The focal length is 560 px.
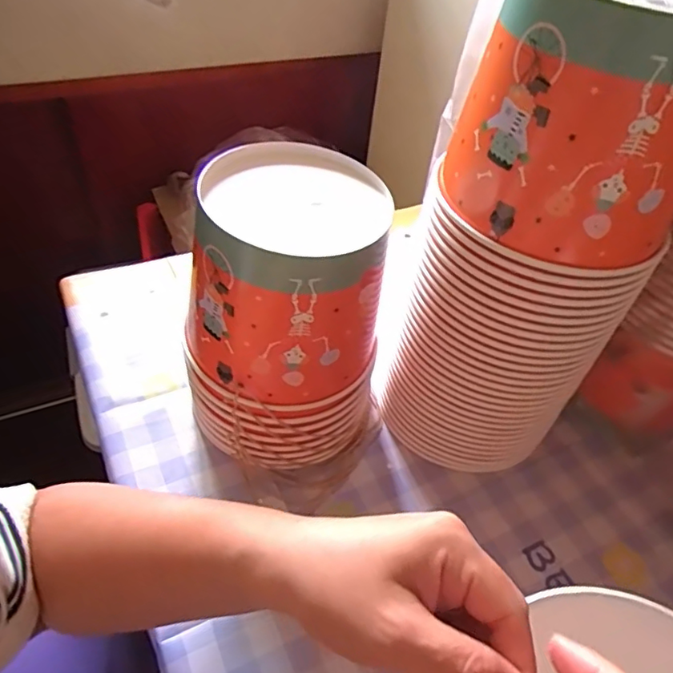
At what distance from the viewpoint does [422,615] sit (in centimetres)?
21.9

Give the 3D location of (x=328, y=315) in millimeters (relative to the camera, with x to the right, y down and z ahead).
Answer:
(-5, -14, 367)

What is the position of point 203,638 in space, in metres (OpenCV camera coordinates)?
(-0.091, 0.207, 0.381)

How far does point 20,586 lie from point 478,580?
0.24m

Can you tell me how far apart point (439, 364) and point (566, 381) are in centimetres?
10.3

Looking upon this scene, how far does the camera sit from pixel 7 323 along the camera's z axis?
45.17 inches

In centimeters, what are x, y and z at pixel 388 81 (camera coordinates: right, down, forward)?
(10.4, -50.6, 110.2)

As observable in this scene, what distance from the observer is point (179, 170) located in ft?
3.38

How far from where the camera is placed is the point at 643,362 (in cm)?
46.4

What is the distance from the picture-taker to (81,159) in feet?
3.07

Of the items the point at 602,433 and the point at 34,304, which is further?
the point at 34,304

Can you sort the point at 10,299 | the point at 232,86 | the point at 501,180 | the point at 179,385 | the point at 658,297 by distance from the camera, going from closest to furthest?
the point at 501,180, the point at 658,297, the point at 179,385, the point at 232,86, the point at 10,299

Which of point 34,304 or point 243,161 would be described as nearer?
point 243,161

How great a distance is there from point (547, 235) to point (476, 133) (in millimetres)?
75

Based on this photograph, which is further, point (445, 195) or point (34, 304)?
point (34, 304)

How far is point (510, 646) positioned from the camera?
22.2cm

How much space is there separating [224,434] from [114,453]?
0.10m

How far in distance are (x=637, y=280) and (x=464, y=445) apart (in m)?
0.19

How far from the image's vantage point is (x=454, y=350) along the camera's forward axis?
0.44 m

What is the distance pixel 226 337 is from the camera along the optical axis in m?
0.39

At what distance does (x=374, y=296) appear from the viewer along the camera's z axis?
1.269ft

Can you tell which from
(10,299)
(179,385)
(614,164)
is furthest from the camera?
(10,299)

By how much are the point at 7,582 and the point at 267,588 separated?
0.15m
